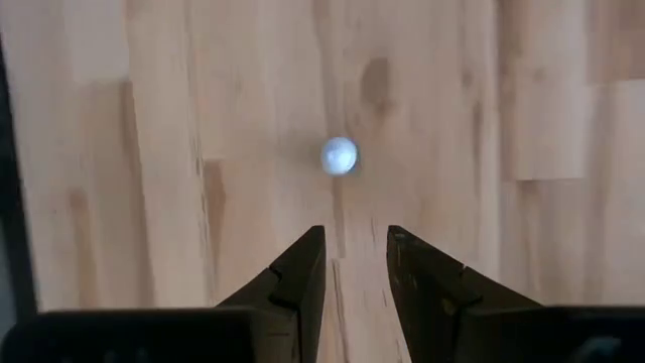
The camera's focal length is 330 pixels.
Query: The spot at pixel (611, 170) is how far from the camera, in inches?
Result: 6.8in
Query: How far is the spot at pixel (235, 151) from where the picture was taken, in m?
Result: 0.202m
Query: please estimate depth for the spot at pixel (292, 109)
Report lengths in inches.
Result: 7.7in
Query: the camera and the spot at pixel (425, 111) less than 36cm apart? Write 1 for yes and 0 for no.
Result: 1
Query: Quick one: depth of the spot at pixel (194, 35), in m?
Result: 0.200m
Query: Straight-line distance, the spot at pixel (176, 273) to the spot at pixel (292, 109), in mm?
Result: 132mm
